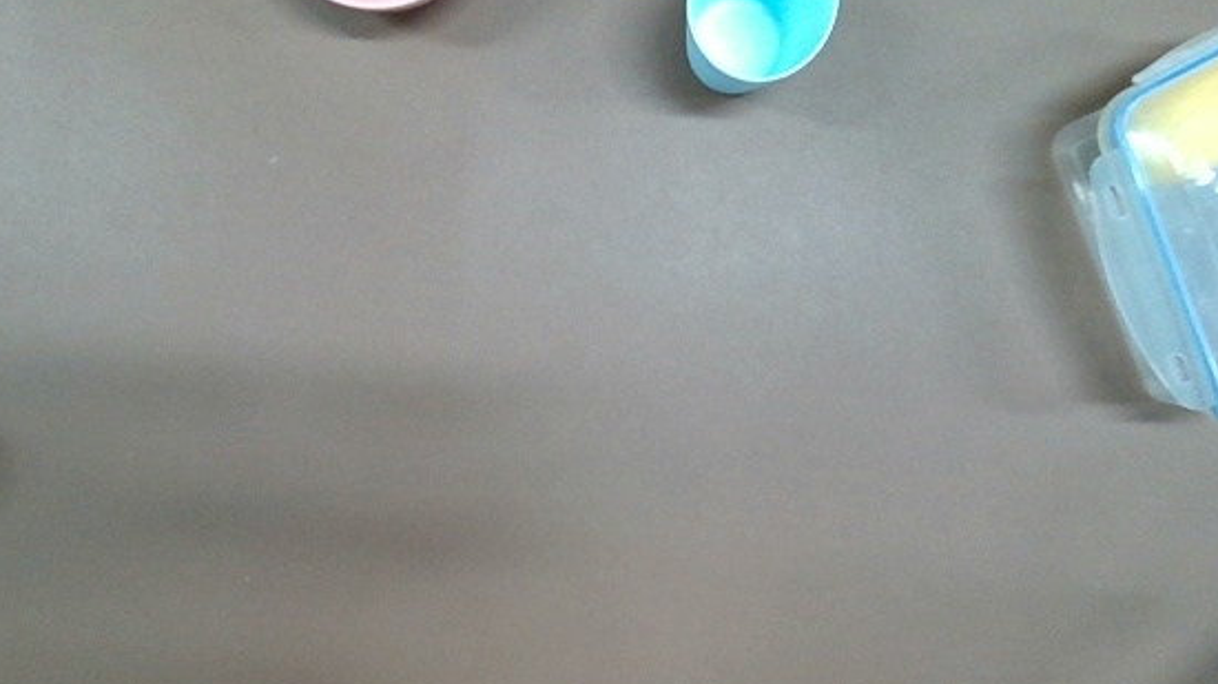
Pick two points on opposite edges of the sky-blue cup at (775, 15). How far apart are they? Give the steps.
Physical size ≈ 8.4 cm
Edges: (687, 15), (835, 15)
Apparent size = 835 − 687 = 148 px
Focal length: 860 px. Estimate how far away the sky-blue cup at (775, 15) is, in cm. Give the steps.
Distance = focal length × physical size / apparent size = 860 × 8.4 / 148 = 48.8 cm
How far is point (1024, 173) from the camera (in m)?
0.513
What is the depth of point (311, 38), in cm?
50.8
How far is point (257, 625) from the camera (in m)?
0.591
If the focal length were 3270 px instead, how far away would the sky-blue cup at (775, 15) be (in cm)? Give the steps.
Distance = focal length × physical size / apparent size = 3270 × 8.4 / 148 = 185.6 cm
